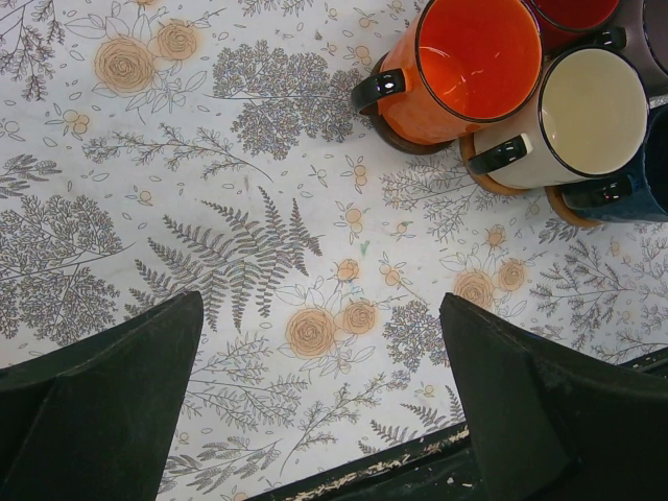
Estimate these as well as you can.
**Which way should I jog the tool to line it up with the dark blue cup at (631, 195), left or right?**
Right

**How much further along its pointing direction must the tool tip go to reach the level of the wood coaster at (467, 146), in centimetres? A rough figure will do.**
21 centimetres

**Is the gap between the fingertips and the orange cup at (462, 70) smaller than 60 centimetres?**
Yes

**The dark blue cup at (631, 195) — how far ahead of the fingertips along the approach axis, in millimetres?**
143 millimetres

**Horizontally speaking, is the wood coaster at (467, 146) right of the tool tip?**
Yes

